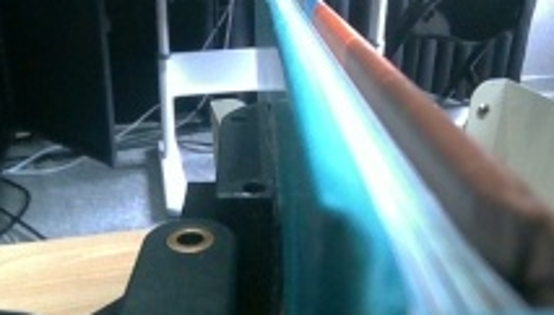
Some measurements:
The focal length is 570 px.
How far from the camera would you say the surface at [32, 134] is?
208.2 centimeters from the camera.
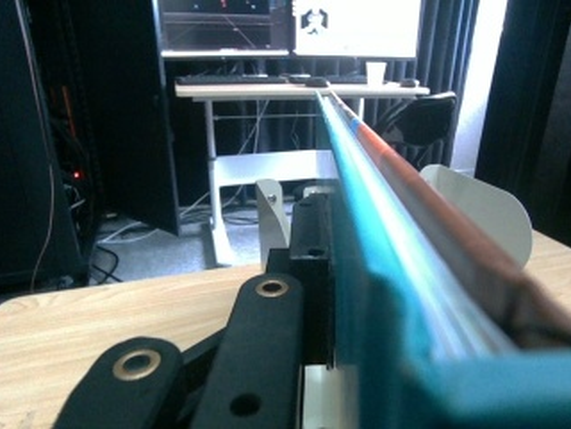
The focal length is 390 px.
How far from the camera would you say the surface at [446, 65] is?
220.0 centimeters from the camera.
